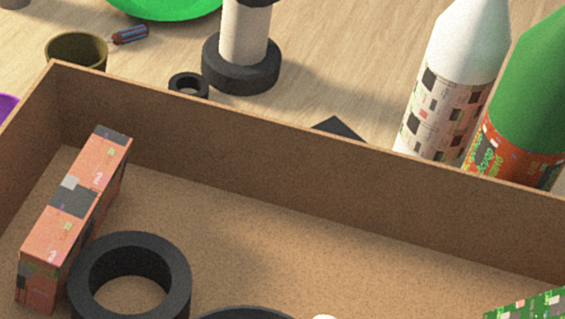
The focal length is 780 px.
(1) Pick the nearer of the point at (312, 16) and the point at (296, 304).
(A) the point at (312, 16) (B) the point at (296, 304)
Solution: (B)
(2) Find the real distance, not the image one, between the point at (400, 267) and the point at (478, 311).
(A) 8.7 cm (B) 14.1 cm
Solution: (A)
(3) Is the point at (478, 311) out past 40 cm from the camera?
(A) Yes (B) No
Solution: (A)
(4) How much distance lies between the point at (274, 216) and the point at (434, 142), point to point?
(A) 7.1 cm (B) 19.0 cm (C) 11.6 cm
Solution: (B)
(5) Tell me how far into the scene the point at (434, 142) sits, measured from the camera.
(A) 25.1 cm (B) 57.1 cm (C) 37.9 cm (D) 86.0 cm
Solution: (D)
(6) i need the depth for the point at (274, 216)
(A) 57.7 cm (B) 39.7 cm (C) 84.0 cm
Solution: (C)
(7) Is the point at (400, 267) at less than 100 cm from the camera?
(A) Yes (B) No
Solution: (A)
